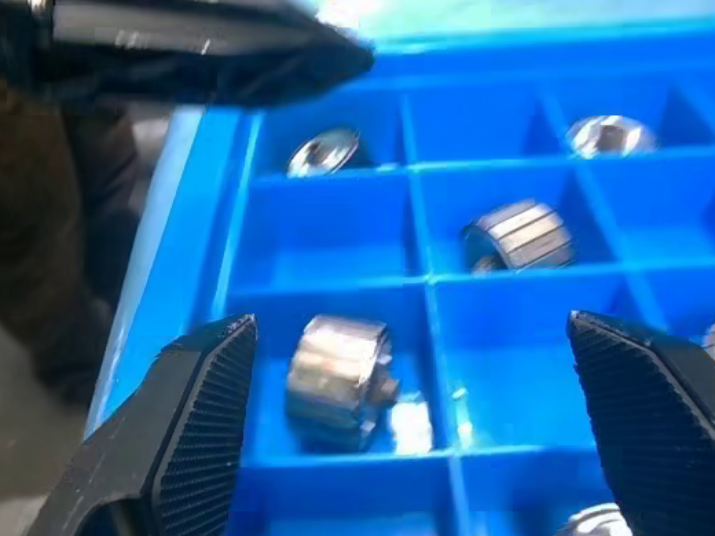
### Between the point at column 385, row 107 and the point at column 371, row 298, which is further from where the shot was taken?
The point at column 385, row 107.

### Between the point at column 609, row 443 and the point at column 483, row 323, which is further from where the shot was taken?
The point at column 483, row 323.

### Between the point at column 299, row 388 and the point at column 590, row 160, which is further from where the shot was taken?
The point at column 590, row 160.

